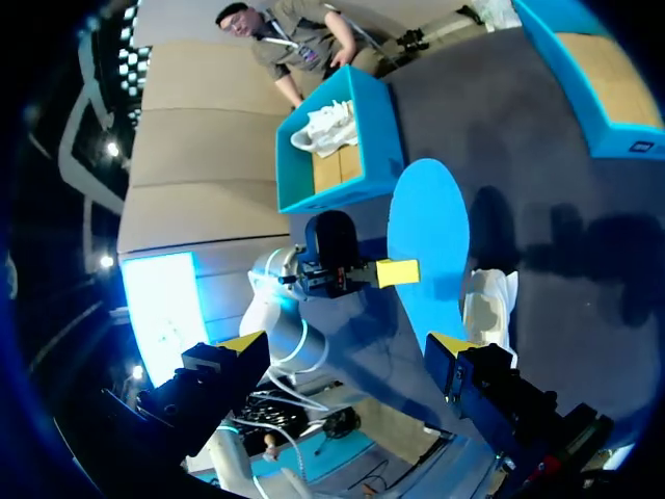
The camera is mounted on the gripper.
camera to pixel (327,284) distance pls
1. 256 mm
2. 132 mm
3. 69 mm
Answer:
1
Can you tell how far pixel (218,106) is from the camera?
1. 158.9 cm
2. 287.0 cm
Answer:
1
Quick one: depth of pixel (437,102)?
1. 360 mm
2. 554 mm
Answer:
1
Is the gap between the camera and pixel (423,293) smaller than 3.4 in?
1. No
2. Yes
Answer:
1
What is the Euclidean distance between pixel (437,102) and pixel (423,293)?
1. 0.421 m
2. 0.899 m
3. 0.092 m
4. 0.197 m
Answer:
1
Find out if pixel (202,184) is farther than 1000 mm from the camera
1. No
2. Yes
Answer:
2
